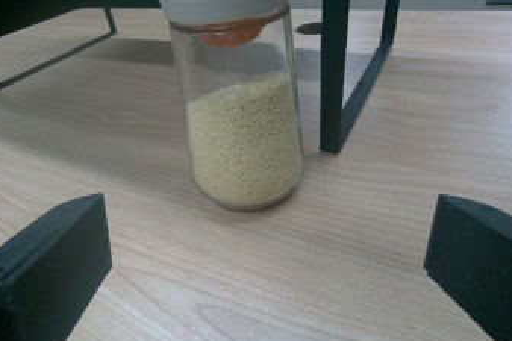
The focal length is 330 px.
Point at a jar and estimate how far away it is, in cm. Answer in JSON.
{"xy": [232, 41], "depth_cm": 12.9}
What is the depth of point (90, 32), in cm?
51.7
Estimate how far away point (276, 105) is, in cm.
14.8
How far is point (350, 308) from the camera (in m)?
0.137
